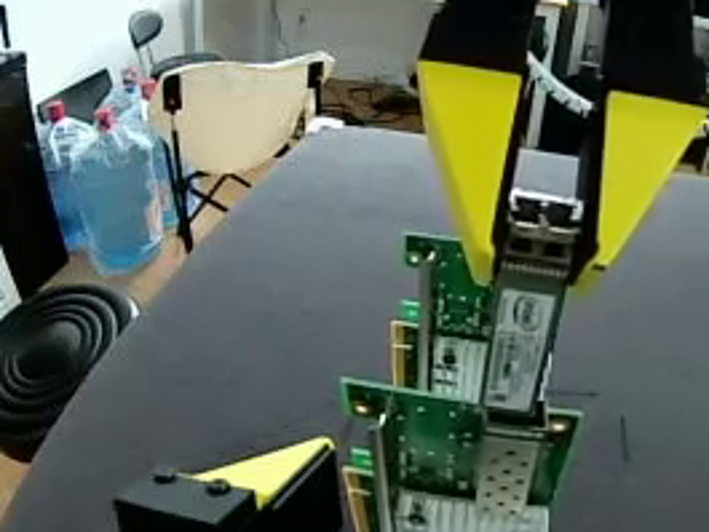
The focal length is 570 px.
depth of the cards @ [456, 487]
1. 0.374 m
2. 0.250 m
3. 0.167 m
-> 3.
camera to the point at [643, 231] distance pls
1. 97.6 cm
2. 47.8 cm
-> 2.
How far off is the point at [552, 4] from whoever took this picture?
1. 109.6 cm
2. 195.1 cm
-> 2.
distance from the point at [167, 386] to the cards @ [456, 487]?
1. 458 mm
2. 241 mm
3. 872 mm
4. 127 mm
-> 2.
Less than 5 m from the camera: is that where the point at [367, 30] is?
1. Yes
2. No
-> 1.
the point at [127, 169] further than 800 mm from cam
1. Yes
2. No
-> 1.
